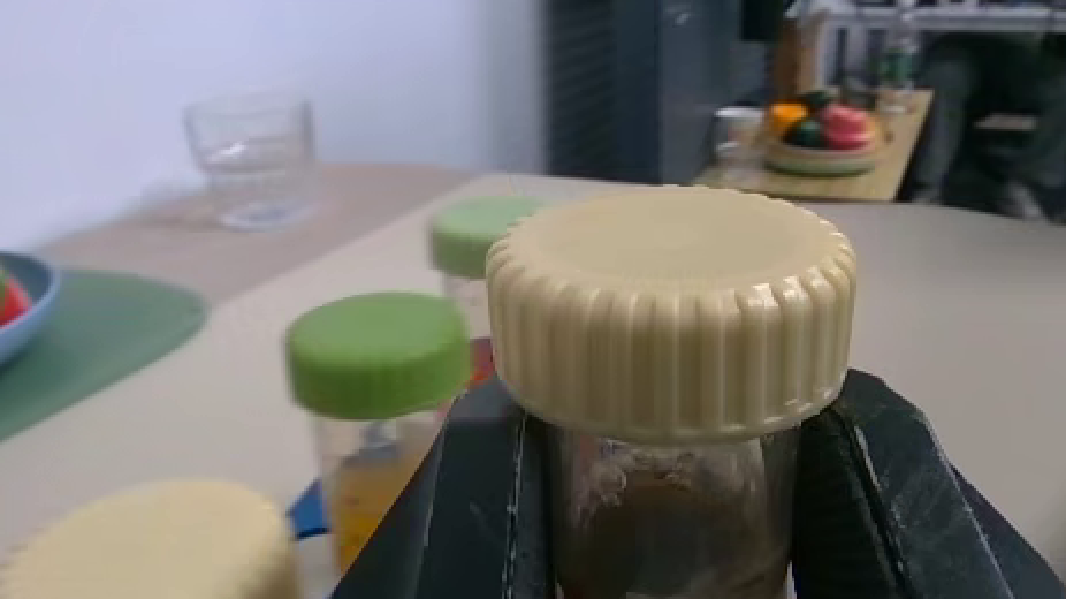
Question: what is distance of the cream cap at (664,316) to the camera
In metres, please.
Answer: roughly 0.07 metres

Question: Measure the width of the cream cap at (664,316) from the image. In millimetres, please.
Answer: roughly 29 millimetres

